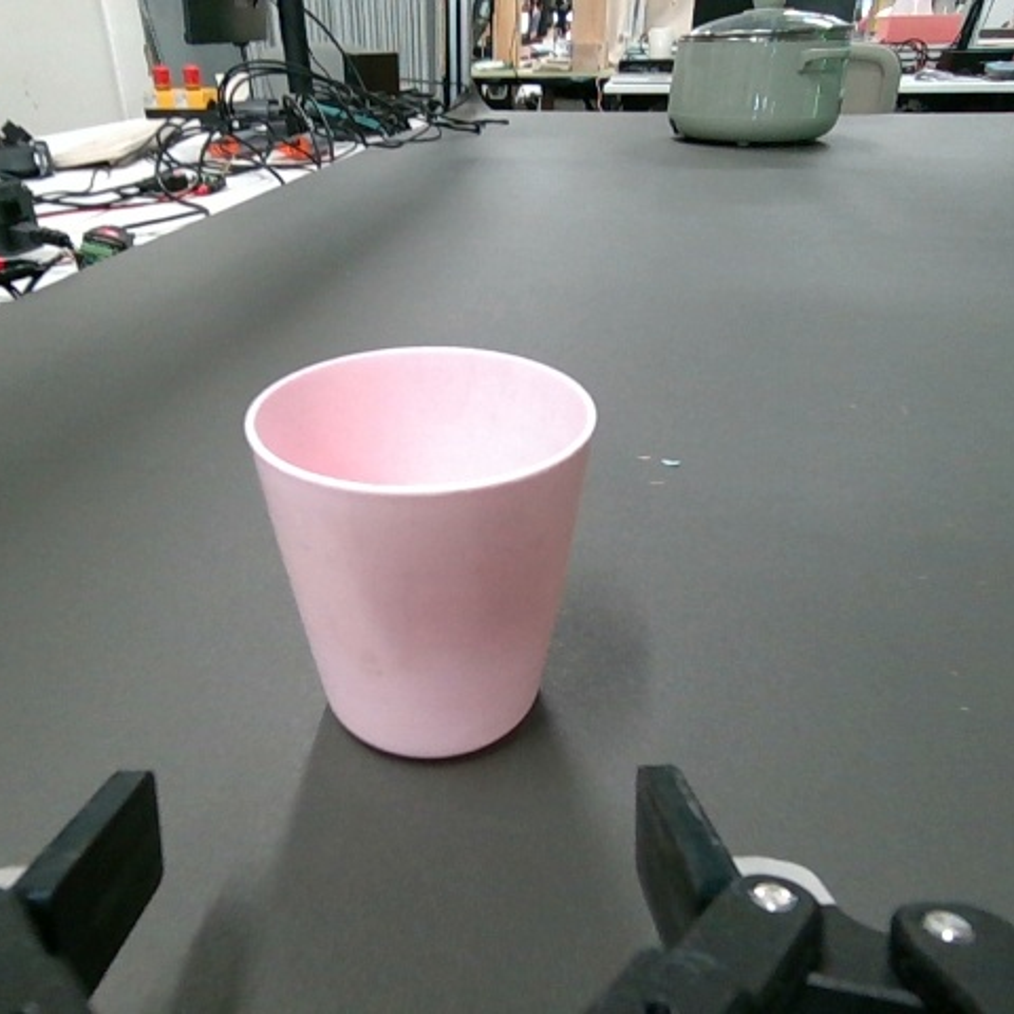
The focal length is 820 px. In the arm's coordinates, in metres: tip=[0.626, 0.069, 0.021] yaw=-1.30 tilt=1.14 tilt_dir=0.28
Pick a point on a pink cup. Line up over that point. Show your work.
Pink cup: at (421, 470)
Where the gripper would land: (408, 875)
Offset right in the image ≈ 0.003 m
Offset up in the image ≈ 0.089 m
Image right, in the arm's axes = (cos(yaw), sin(yaw)) = (cos(-1.30), sin(-1.30)) = (0.267, -0.964)
Image up, in the arm's axes = (-sin(yaw), cos(yaw)) = (0.964, 0.267)
Move = offset right × image right + offset up × image up = 0.003 × (0.267, -0.964) + 0.089 × (0.964, 0.267) = (0.087, 0.021) m
New position = tip + move = (0.626, 0.069) + (0.087, 0.021) = (0.713, 0.090) m
Length of the move = √(0.087² + 0.021²) = 0.089 m
Lined up before moving (within 0.02 m)? 0.089 ≥ 0.02, so no
